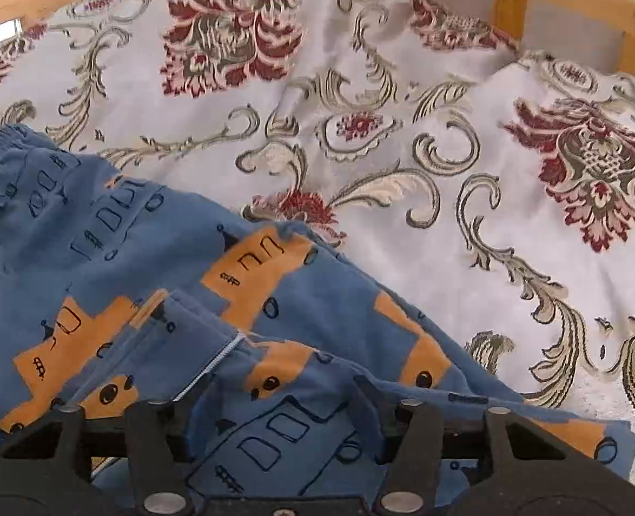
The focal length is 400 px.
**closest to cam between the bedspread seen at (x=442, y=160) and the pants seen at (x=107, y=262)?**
That's the pants.

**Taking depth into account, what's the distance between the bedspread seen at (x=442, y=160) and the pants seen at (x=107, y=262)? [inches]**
Straight line: 8.7 inches.

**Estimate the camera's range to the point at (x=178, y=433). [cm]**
Roughly 7.9 centimetres.

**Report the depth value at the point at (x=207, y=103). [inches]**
13.0 inches.

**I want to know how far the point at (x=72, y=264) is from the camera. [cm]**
20.2 centimetres.

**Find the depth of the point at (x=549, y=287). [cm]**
Depth: 20.5 centimetres.

